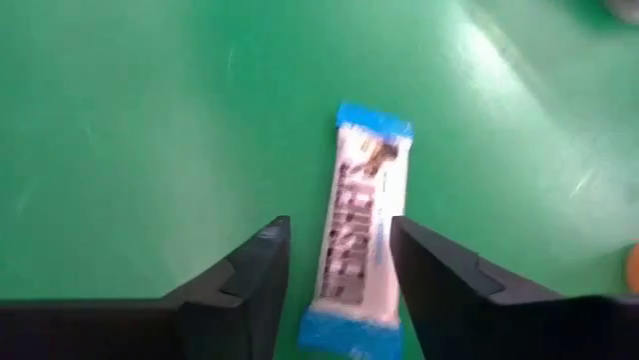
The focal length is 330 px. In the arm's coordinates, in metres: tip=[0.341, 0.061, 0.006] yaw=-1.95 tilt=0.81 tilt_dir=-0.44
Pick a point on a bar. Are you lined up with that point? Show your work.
Bar: at (360, 225)
Spot straight below the gripper: (345, 242)
Gap right in the picture ≈ 0.005 m
Gap up in the picture ≈ 0.006 m
Picture right, in the arm's axes = (cos(yaw), sin(yaw)) = (cos(-1.95), sin(-1.95)) = (-0.370, -0.929)
Picture up, in the arm's axes = (-sin(yaw), cos(yaw)) = (0.929, -0.370)
Move = gap right · picture right + gap up · picture up = 0.005 · (-0.370, -0.929) + 0.006 · (0.929, -0.370) = (0.004, -0.007) m
Target = tip + move = (0.341, 0.061) + (0.004, -0.007) = (0.345, 0.054) m
Length of the move = √(0.004² + (-0.007)²) = 0.008 m
Lined up (within 0.02 m)? 0.008 < 0.02, so yes
